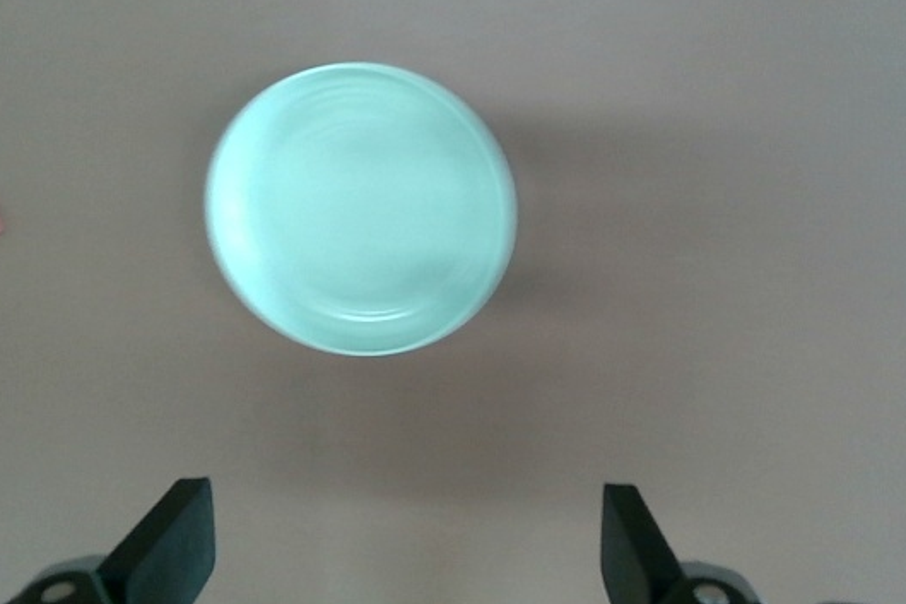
<question>Robot self-check: advance 0.2 m in gripper direction; still short of the blue plate near <363, 209>? True or false?</question>
<answer>True.</answer>
<question>The blue plate near <363, 209> sideways from the fingers: how far?</question>
<answer>0.051 m left.</answer>
<question>Which way in the onboard image, up or down, gets the tool pointing at the blue plate near <363, 209>?</question>
<answer>Up.</answer>
